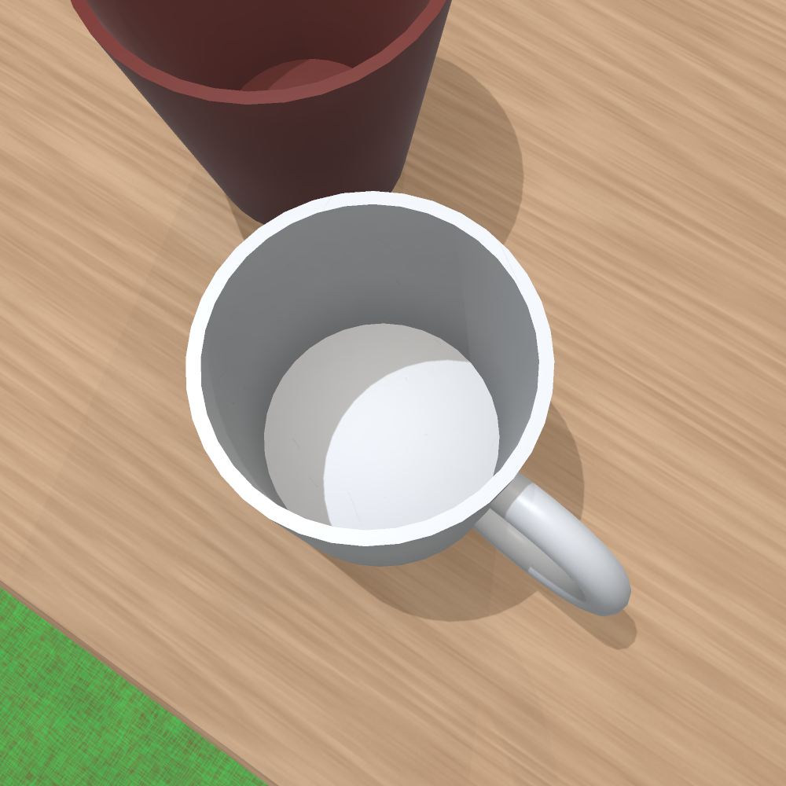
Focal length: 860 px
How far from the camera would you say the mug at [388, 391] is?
0.249 m
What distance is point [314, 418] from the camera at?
0.248 m
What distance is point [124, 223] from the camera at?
0.268 m
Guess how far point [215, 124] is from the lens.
0.188 m
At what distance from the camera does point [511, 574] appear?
0.240 m
